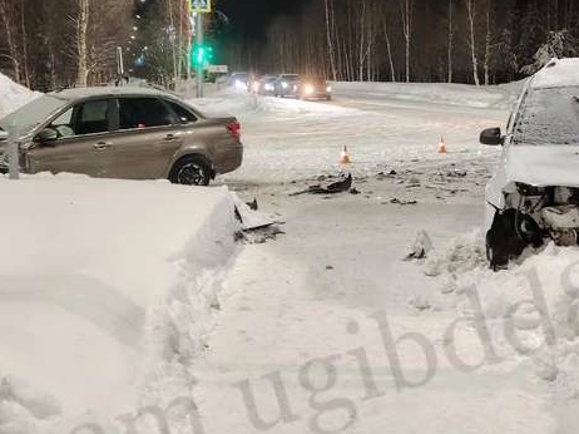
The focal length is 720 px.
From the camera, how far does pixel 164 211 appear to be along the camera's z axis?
23.9ft

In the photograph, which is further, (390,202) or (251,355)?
(390,202)

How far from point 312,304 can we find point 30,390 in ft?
9.35

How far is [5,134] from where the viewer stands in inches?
341

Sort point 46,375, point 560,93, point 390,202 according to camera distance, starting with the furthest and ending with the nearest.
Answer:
point 390,202 > point 560,93 > point 46,375

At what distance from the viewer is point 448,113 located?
28452mm

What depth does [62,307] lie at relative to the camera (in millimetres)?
4627

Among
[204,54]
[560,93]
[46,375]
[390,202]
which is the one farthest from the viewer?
[204,54]

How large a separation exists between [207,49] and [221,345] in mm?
22506

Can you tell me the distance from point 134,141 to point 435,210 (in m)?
4.22

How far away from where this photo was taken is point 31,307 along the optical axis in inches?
177

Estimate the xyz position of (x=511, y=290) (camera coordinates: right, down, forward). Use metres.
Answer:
(1.75, 0.57, 5.65)

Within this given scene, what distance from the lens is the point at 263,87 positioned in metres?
45.6

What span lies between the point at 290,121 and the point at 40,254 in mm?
20821

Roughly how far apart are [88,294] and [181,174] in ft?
18.4

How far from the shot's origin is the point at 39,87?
48915 millimetres

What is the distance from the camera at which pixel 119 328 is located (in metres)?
4.67

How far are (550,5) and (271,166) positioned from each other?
146ft

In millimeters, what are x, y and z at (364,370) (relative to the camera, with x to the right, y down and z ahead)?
(494, 993, 4820)

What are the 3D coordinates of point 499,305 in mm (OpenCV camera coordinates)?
(1638, 683, 5612)

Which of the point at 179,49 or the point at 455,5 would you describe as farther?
the point at 455,5

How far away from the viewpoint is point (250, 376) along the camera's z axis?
4.77 m

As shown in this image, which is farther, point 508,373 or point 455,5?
point 455,5
